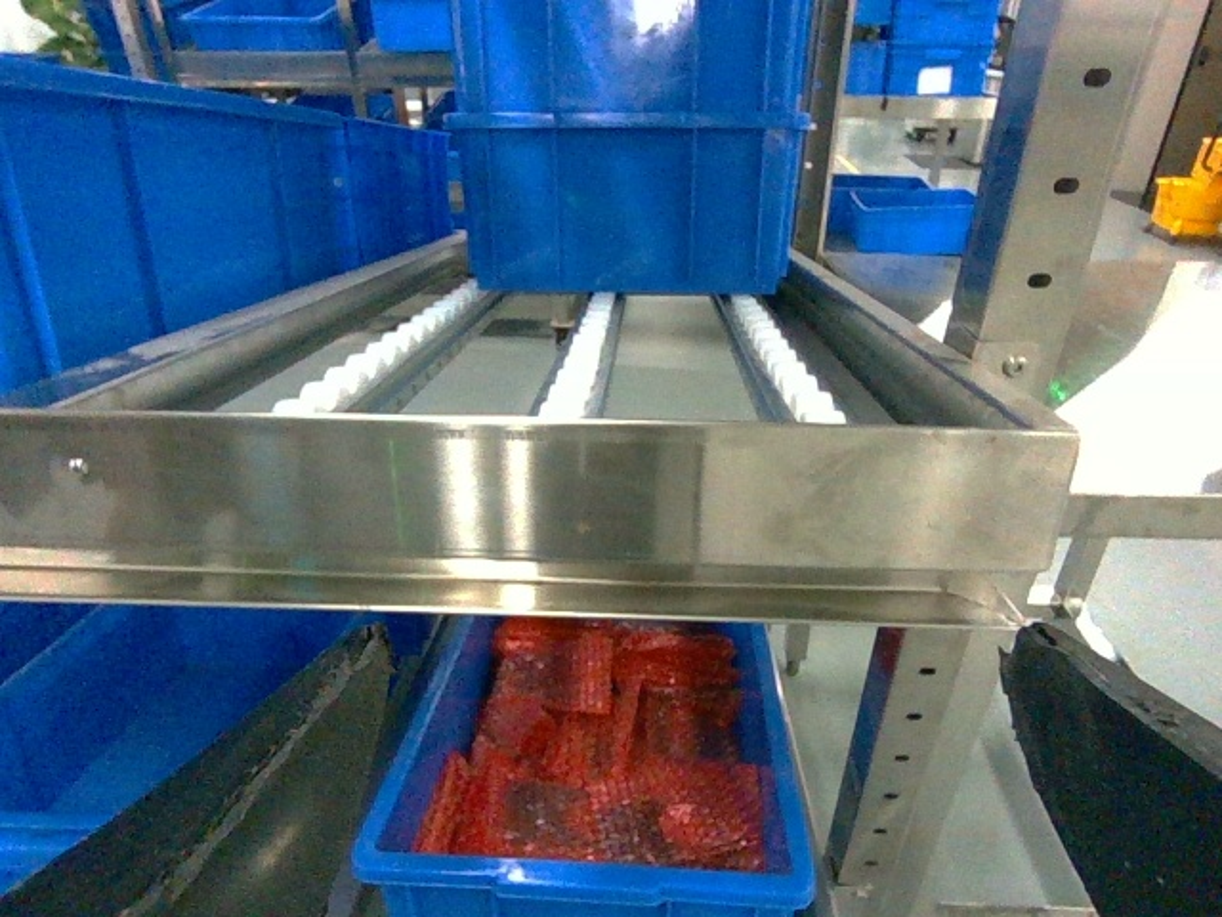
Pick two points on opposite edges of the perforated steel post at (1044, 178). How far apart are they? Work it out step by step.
Actual size: about 6.4 cm
Edges: (986, 160), (1108, 198)
Size in the image = sqrt((1108 - 986)^2 + (198 - 160)^2) = 128 px
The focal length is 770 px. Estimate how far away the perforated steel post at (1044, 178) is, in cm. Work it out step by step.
Distance = focal length * actual size / size in the image = 770 * 6.4 / 128 = 38.5 cm
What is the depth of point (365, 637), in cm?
9.4
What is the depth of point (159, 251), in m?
0.50
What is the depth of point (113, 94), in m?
0.44
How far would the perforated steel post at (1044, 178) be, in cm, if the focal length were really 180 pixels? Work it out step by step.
Distance = focal length * actual size / size in the image = 180 * 6.4 / 128 = 9.0 cm
